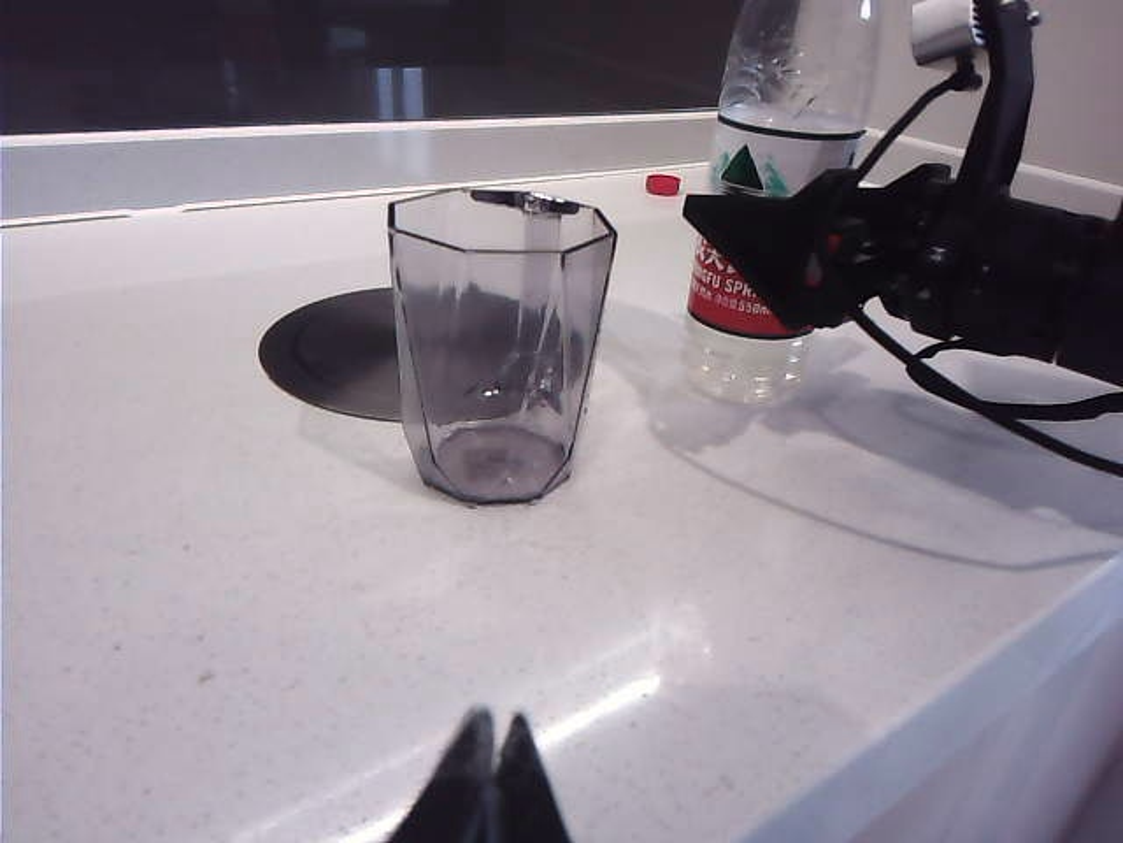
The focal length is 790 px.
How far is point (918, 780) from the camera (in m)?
0.232
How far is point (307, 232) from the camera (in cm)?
57.2
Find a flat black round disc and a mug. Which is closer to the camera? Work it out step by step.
Flat black round disc: pixel (336, 352), depth: about 40.6 cm
Mug: pixel (500, 343), depth: about 27.0 cm
Compare the depths: 27.0 < 40.6
Closer to the camera: mug
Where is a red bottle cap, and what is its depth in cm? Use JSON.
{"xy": [662, 185], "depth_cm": 75.6}
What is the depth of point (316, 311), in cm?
45.0
